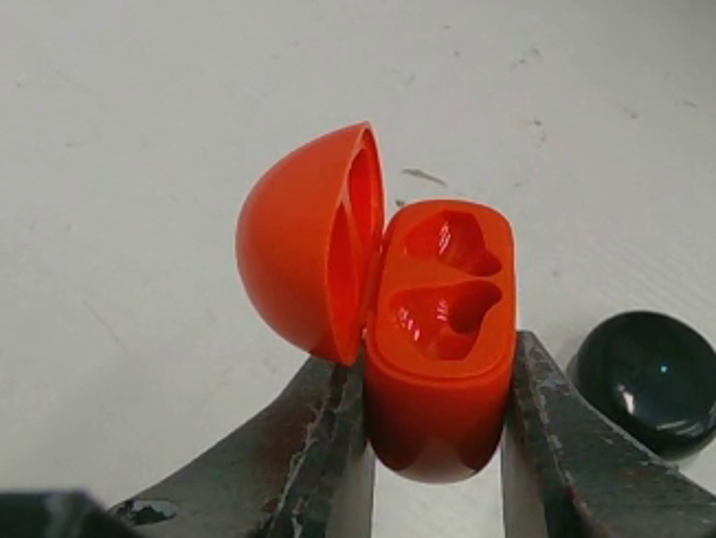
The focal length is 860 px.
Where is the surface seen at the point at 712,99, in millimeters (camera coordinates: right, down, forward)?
(153, -73, 357)

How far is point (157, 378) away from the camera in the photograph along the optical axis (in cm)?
26.4

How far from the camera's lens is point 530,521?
0.09 meters

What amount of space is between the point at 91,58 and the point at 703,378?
0.25 metres

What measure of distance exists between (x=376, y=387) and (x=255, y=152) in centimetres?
21.3

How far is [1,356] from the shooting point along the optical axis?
0.864ft

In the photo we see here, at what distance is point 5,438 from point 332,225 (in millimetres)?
175

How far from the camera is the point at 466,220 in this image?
0.454 ft

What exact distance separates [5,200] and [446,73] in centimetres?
17.2

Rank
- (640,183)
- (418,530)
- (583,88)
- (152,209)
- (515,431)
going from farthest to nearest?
(583,88) > (640,183) > (152,209) > (418,530) > (515,431)

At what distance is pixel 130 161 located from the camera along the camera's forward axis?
1.015ft

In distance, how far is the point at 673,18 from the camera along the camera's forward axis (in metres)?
0.39

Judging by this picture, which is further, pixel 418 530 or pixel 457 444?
pixel 418 530

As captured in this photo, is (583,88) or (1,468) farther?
(583,88)

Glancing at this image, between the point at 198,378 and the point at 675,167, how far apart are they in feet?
0.66

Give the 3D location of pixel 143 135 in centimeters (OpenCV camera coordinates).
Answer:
(-7.6, -4.8, 31.7)

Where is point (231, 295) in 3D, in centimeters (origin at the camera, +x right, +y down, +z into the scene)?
(-4.0, 0.8, 28.2)

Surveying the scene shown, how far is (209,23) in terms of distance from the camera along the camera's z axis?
1.158ft

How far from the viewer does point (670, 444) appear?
247 mm

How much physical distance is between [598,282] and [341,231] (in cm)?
19.9

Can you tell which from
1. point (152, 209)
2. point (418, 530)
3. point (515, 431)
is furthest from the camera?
point (152, 209)

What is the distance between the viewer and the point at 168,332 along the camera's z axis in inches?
10.73

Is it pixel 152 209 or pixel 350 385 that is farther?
pixel 152 209
